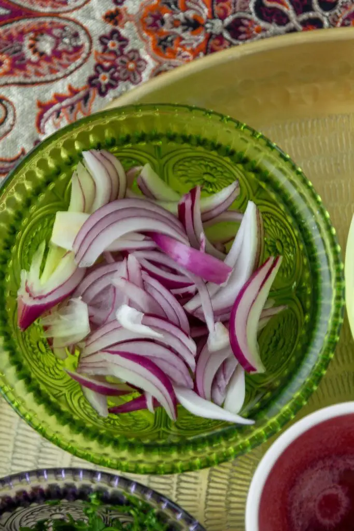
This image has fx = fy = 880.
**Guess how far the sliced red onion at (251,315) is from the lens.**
Approx. 38.0 centimeters

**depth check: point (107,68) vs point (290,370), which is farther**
Point (107,68)

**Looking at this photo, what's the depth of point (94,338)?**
Approx. 38.7 centimeters

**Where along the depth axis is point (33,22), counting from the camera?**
Approx. 55.8 centimeters

